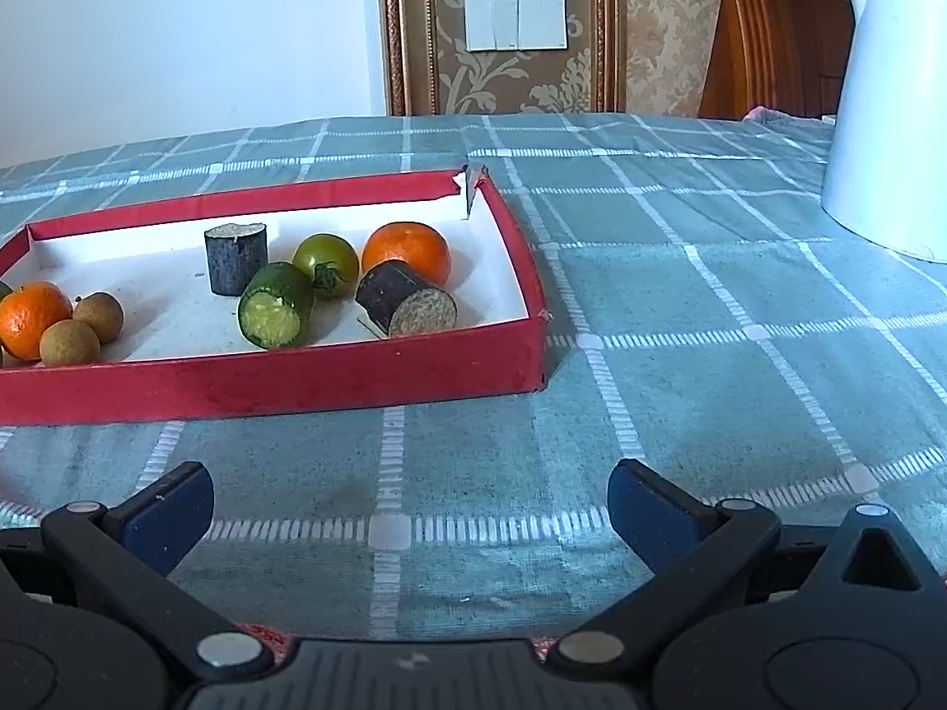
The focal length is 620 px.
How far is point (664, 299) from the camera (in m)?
0.309
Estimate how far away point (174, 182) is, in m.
0.537
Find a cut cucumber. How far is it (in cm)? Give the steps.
Position in the image: (277, 297)
Opposite edges: (239, 305), (312, 305)
Span in pixels = 312 - 239 = 73 px
True span ~ 3.4 cm
Depth = focal length * true span / span in pixels = 620 * 3.4 / 73 = 28.9 cm
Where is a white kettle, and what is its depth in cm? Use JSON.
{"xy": [913, 167], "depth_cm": 32.8}
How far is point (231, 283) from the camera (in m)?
0.324
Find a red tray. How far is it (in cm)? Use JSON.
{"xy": [181, 361], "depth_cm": 22.0}
